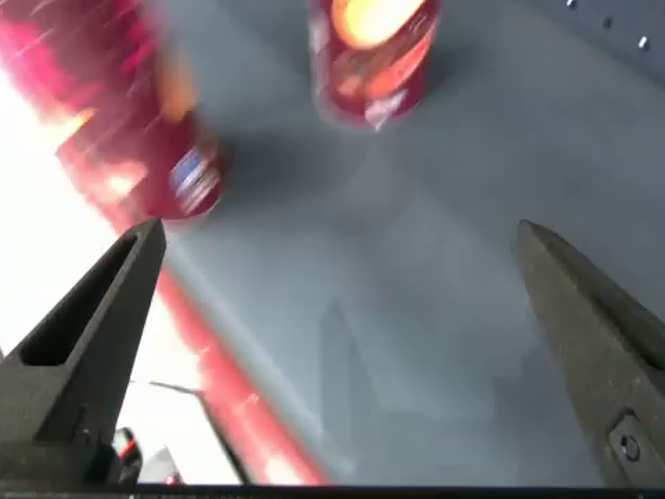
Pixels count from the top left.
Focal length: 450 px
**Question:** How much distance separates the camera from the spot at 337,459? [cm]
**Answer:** About 20.4 cm from the camera.

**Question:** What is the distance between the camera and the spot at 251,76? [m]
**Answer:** About 0.293 m.

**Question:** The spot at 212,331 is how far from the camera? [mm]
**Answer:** 228 mm or so.

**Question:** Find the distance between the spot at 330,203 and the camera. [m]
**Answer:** Close to 0.256 m.

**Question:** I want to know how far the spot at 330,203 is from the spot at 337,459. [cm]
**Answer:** It comes to 13.0 cm.

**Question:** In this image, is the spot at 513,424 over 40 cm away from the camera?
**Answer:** no

